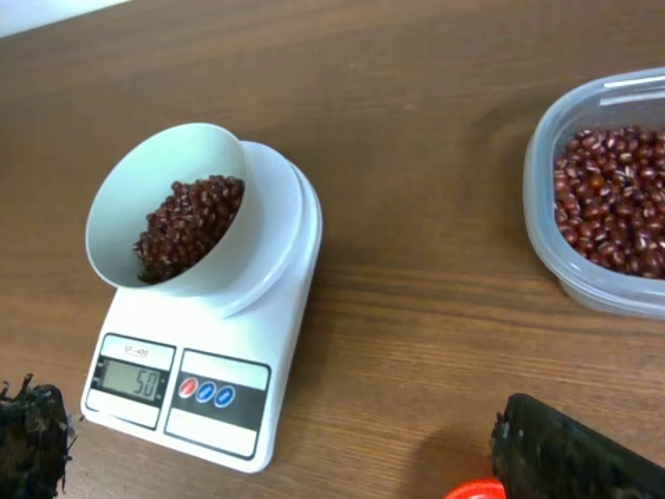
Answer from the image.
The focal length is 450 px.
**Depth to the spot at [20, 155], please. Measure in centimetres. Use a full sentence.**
Measured from the camera, the spot at [20, 155] is 50.5 centimetres away.

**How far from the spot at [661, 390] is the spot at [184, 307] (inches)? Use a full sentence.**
Measured point to point, the spot at [184, 307] and the spot at [661, 390] are 10.5 inches apart.

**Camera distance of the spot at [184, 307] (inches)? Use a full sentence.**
The spot at [184, 307] is at a depth of 11.5 inches.

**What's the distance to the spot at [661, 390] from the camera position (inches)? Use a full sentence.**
Seen from the camera, the spot at [661, 390] lies at a depth of 9.3 inches.

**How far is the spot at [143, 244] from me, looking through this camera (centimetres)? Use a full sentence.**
The z-distance from the camera to the spot at [143, 244] is 30.8 centimetres.

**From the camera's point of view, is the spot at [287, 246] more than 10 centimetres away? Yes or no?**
yes

